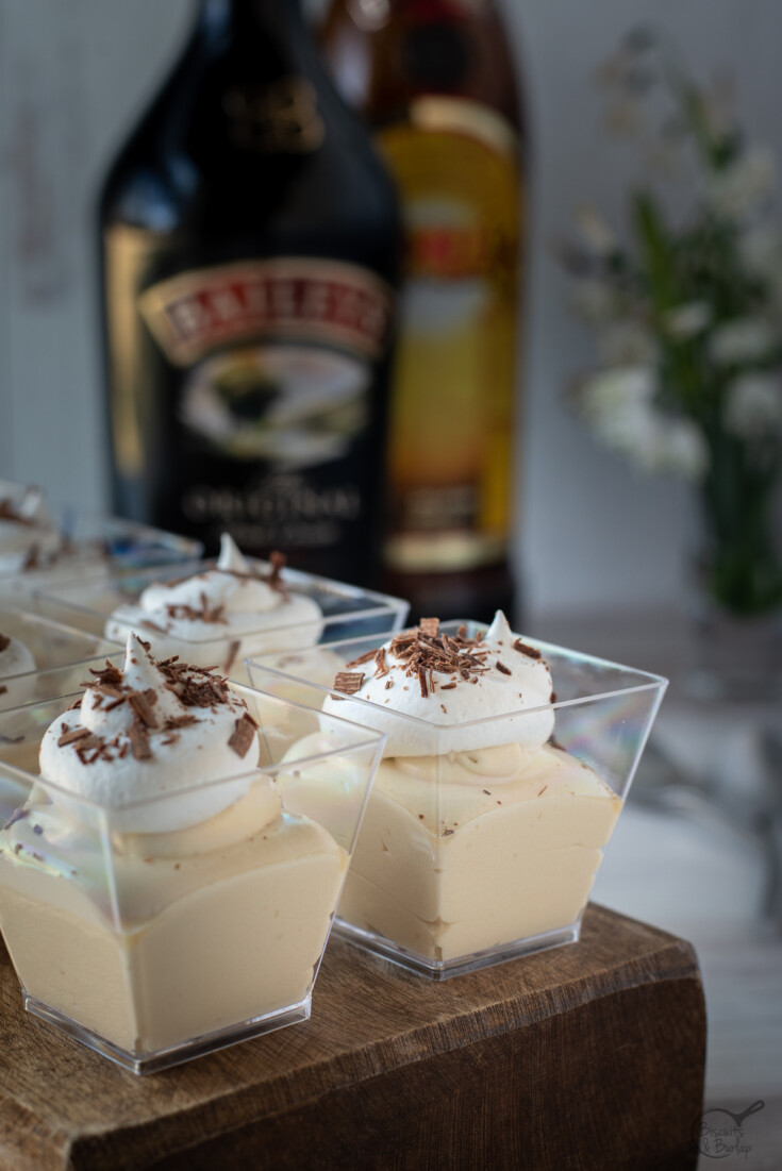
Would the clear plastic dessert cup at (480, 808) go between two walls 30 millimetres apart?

No

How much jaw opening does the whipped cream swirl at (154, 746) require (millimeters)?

Approximately 32 millimetres

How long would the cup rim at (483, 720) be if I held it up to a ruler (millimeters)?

Approximately 69 millimetres

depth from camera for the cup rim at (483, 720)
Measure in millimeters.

Approximately 339 millimetres

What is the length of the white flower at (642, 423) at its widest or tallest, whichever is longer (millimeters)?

Approximately 43 millimetres

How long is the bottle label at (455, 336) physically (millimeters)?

Approximately 136 millimetres

